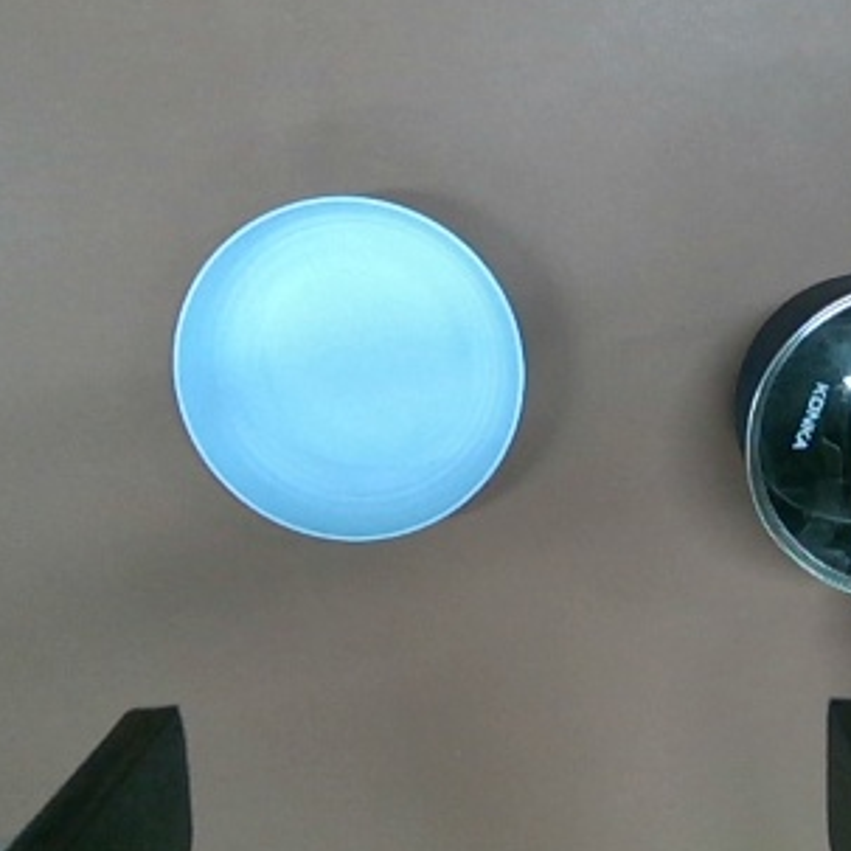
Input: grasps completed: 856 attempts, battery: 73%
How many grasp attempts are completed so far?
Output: 856 grasp attempts are completed.
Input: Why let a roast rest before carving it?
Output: Resting lets the juices settle back into the meat so fewer run out when it's cut.
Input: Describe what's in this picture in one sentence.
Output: A top-down view of a round light blue dish on a plain brownish-grey surface, with a dark round object with a clear lid partly visible at the right and dark gripper tips at the bottom corners.
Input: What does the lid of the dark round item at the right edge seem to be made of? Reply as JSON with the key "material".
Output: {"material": "clear plastic or glass"}
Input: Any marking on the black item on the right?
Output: White "KONKA" lettering
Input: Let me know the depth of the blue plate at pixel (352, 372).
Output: 25.2 in
